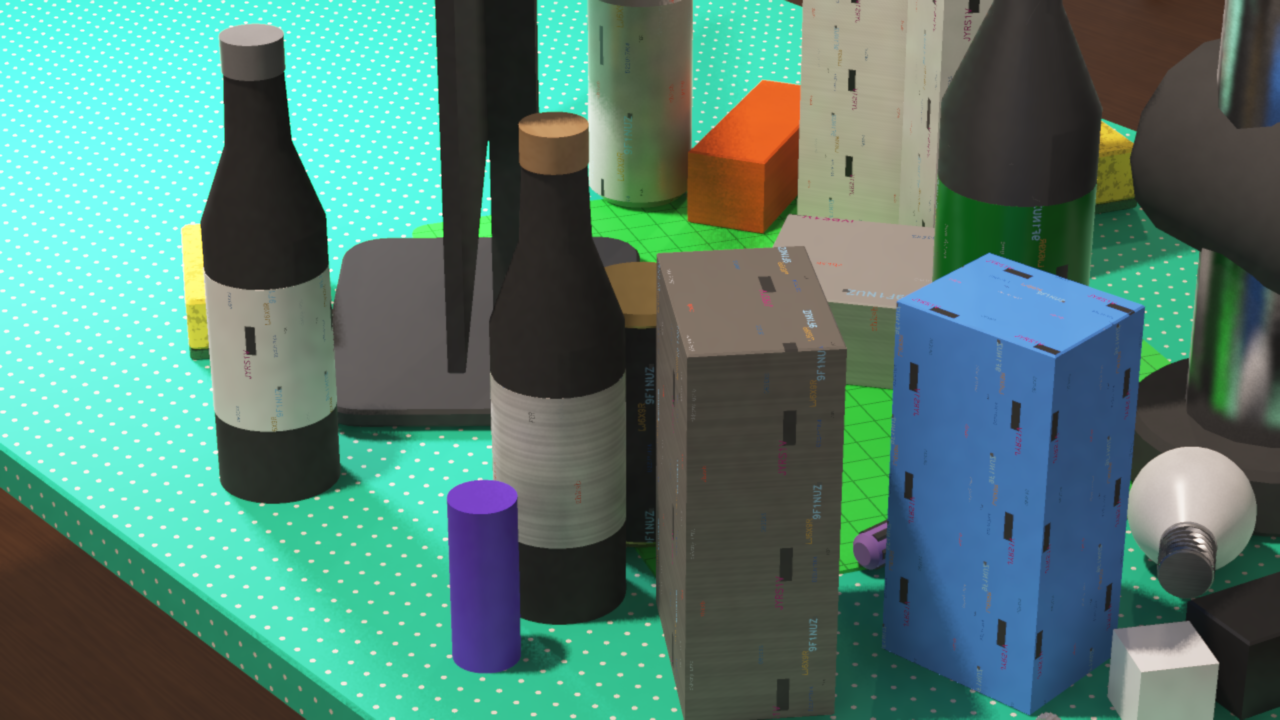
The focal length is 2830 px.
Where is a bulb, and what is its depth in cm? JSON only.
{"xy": [1191, 516], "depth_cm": 127.9}
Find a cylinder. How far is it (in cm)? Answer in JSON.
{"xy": [484, 576], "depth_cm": 122.1}
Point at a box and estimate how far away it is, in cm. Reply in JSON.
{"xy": [1009, 478], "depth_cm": 117.4}
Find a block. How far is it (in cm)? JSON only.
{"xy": [1162, 673], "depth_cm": 118.3}
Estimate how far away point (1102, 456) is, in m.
1.191
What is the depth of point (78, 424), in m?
1.454
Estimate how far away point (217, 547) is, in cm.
134.2
